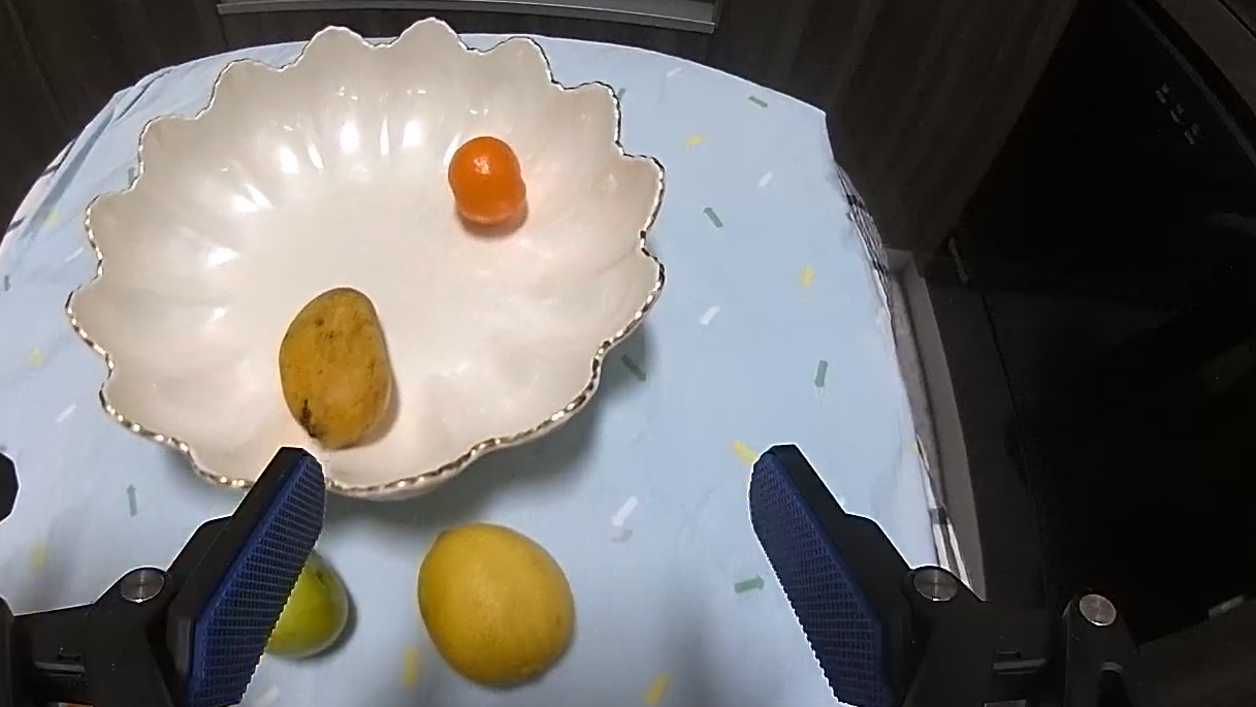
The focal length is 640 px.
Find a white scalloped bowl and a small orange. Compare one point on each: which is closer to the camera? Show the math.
White scalloped bowl: pixel (307, 181), depth ≈ 35.9 cm
Small orange: pixel (484, 177), depth ≈ 31.6 cm
Comparison: 31.6 < 35.9
Closer: small orange
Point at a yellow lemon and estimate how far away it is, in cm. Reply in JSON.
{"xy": [495, 600], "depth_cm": 19.1}
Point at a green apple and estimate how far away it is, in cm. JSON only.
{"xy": [318, 609], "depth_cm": 19.8}
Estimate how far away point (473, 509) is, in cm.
25.9
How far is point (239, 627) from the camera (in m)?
0.073
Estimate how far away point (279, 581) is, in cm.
8.8
